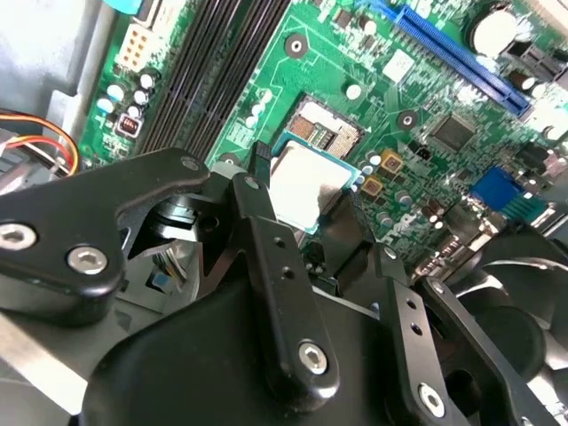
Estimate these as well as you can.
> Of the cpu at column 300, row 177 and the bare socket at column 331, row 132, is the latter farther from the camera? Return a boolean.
True
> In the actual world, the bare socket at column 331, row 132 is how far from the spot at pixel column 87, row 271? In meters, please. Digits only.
0.162
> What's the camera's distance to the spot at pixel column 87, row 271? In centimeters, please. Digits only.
6.1
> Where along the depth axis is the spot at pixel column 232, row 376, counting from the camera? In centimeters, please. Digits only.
6.1
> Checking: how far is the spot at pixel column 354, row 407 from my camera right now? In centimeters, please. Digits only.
6.7
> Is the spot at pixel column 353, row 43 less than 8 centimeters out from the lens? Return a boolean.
False
